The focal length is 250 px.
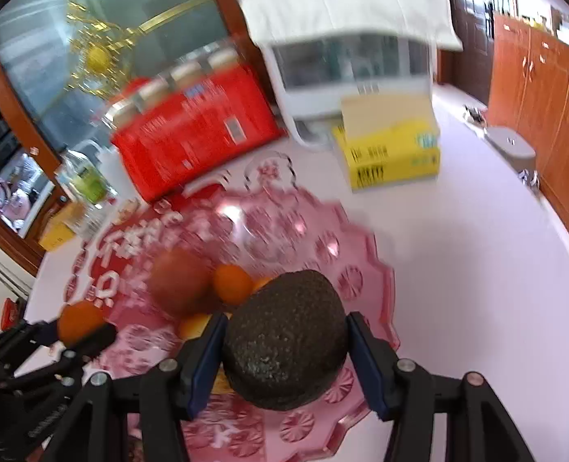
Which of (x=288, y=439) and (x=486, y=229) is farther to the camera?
(x=486, y=229)

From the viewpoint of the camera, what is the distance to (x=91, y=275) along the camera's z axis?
36.8 cm

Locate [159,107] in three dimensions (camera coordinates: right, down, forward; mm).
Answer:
(-208, -212, 344)

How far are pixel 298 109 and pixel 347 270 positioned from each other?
24.8 centimetres

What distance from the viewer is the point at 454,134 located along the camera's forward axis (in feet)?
1.17

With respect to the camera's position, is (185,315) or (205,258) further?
(205,258)

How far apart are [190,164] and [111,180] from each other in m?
0.23

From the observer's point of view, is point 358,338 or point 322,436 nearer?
point 358,338

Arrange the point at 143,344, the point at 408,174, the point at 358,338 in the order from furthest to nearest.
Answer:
the point at 408,174, the point at 143,344, the point at 358,338

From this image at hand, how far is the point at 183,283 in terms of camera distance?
0.21 metres

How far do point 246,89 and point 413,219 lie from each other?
33.4 cm

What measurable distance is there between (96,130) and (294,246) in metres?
0.62

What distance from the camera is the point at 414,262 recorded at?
0.784ft

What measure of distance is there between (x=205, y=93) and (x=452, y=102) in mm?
2526

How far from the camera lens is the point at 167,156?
0.39 m

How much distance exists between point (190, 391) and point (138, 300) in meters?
0.22

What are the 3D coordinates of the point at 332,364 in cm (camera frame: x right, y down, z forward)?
(2.0, 5.4, 9.0)

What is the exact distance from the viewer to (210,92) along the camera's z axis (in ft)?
1.18

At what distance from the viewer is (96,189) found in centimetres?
49.5

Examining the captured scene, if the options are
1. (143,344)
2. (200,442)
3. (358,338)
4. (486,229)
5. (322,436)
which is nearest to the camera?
(358,338)

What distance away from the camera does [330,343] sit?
3.66 inches

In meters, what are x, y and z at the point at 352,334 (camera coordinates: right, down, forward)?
(0.030, 0.045, 0.100)

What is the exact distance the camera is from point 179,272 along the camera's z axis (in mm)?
214
